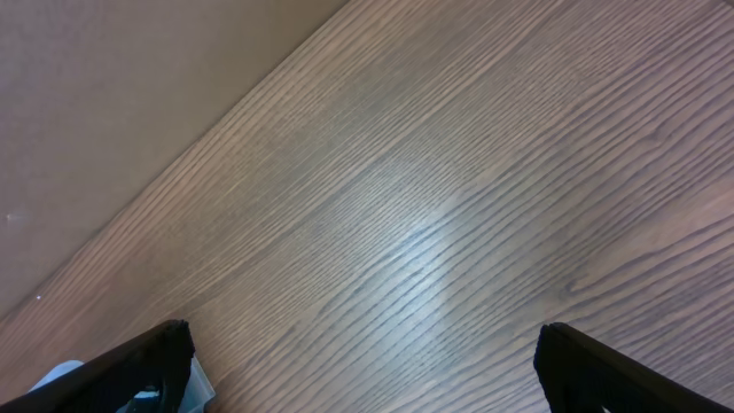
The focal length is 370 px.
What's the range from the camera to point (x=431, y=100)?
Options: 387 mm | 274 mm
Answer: 387 mm
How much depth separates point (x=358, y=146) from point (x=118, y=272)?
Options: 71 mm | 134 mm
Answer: 71 mm
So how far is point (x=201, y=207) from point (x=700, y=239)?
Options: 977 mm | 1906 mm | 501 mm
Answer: 501 mm
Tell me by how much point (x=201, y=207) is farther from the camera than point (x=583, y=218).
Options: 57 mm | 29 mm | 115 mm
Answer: 115 mm
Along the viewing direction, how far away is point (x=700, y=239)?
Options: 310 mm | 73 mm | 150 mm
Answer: 310 mm
